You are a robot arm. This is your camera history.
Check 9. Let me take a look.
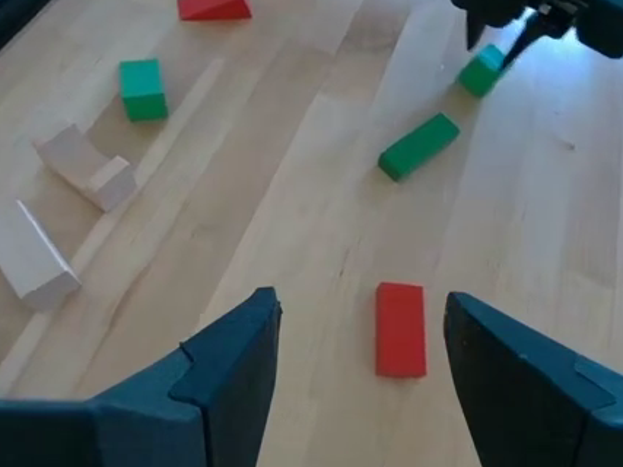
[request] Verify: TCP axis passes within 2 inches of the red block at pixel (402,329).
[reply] No.
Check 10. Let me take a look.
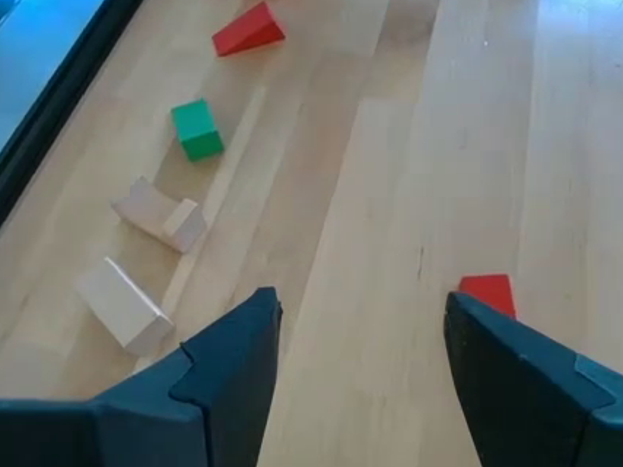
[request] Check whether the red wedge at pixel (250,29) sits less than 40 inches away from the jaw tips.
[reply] Yes.
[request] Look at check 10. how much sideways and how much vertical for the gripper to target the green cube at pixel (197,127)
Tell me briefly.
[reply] That's 4.3 inches to the left and 0.2 inches up.
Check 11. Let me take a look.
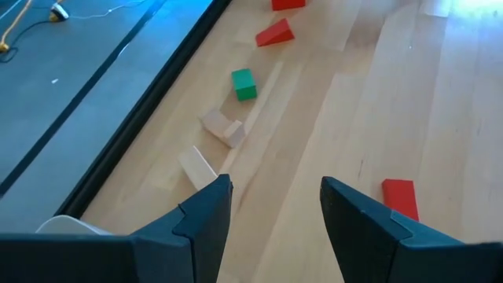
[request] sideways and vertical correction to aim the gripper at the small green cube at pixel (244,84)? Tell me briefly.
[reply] Shift 1.0 inches to the left and 0.4 inches up.
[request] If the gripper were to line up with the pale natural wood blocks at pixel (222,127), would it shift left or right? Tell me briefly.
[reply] Left, no doubt.
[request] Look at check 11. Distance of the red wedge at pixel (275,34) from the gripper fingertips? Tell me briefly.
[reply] About 15.5 inches from the red wedge at pixel (275,34).
